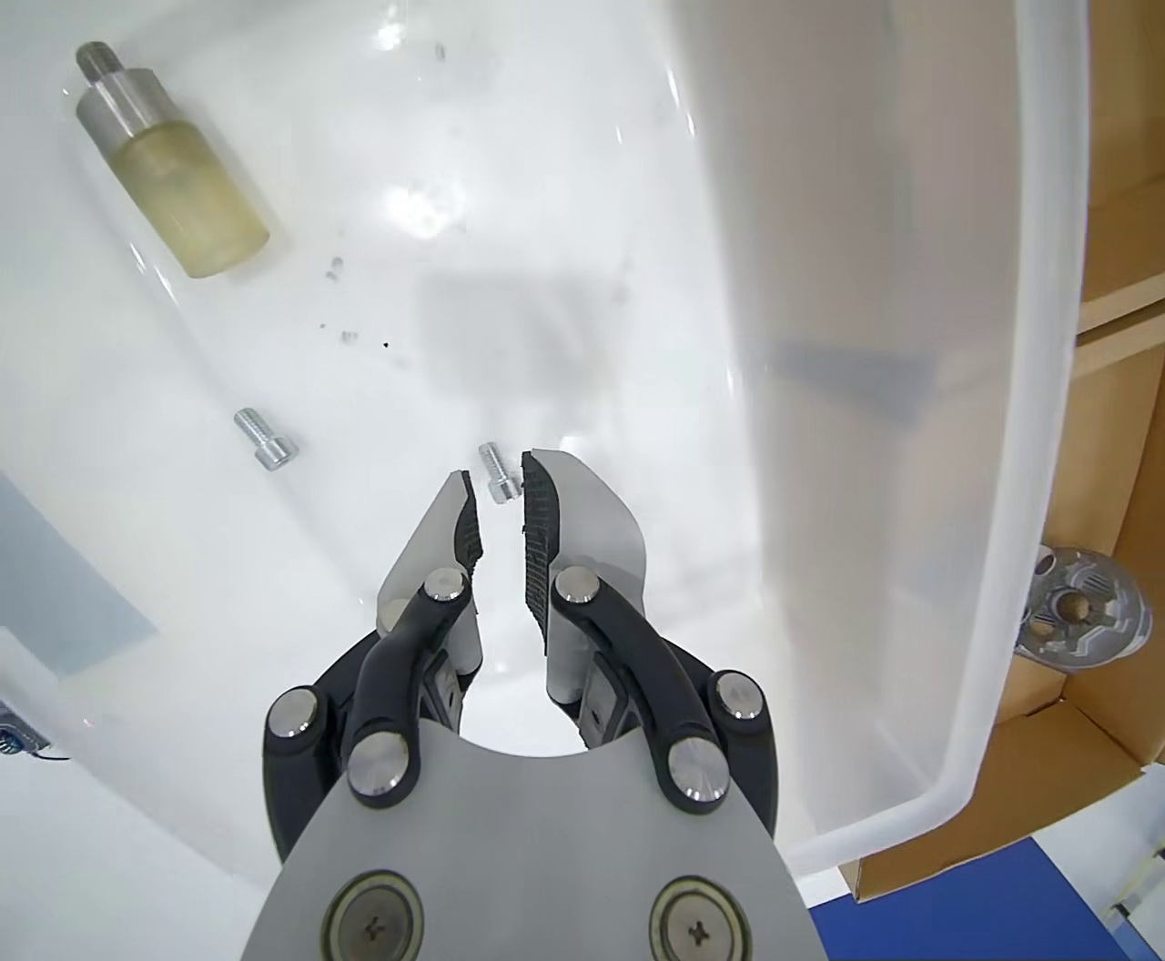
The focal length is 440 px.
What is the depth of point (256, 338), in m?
0.139
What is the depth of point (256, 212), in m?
0.122
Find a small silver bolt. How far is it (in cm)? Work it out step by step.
Pixel: (499, 475)
Opposite edges: (483, 444), (511, 499)
Apparent span = √((511 − 483)² + (499 − 444)²) = 62 px
Actual span ≈ 2.5 cm
Depth = focal length × actual span / apparent span = 440 × 2.5 / 62 = 17.7 cm
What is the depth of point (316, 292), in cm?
13.5
